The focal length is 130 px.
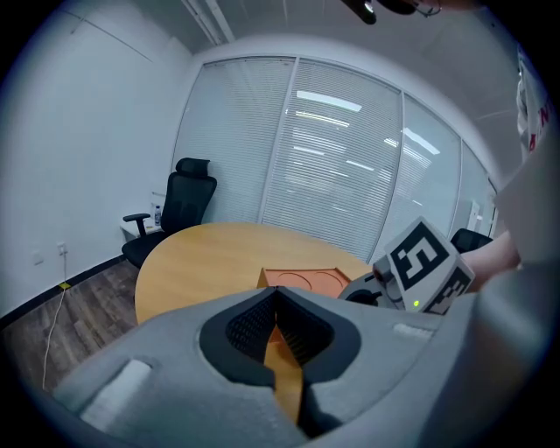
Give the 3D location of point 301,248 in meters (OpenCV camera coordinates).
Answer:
(0.125, 0.147, 0.723)

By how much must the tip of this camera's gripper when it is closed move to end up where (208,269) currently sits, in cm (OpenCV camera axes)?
(-22.6, 9.4, 26.0)

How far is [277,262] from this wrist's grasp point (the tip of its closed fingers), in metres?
0.423

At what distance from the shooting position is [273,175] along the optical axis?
109.5cm

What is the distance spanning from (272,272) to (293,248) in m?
0.390

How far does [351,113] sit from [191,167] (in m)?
1.517

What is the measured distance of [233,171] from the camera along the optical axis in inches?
44.57

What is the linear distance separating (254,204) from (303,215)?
449 mm

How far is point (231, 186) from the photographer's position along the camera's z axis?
45.85 inches

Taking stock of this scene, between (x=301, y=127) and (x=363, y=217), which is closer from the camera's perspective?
(x=301, y=127)

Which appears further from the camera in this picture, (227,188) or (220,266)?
(227,188)

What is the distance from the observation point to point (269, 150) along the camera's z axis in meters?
1.062

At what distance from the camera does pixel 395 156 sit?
920 mm

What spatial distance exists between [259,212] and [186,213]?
652 mm

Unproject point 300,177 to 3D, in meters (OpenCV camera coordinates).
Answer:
(0.182, -0.377, 1.074)

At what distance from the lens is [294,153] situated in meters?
1.039

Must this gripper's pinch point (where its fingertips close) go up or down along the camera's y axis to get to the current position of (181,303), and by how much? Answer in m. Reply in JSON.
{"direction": "down", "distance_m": 0.127}

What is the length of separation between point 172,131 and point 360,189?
6.650 ft

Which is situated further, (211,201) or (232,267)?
(211,201)

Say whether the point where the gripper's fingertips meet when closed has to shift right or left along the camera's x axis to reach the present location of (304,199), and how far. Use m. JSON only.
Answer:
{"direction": "right", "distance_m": 0.214}

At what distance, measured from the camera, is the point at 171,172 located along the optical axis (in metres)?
1.188

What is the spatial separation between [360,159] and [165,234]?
193.2 centimetres

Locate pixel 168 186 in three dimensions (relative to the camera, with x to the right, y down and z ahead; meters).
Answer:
(-1.050, -0.333, 1.024)

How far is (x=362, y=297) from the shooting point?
0.157m

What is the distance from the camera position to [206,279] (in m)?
0.326
